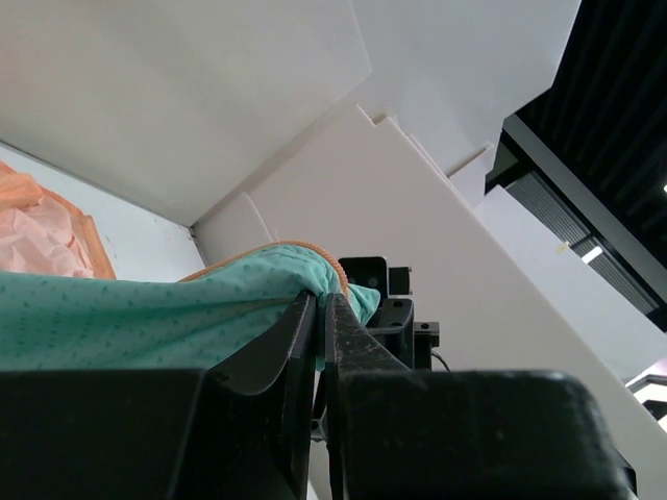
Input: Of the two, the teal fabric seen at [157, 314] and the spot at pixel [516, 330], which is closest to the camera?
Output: the teal fabric seen at [157, 314]
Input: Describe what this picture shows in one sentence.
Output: A black gripper pinches a teal cloth with an orange edge in front of white panels, with some crumpled peach-colored material at the left and a dark ceiling at the upper right.
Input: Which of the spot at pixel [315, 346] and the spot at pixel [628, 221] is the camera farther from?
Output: the spot at pixel [628, 221]
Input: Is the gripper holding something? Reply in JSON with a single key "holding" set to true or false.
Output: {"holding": true}
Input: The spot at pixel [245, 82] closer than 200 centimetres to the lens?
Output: yes
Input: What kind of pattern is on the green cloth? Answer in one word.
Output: Spots
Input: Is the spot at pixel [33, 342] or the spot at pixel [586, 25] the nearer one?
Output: the spot at pixel [33, 342]
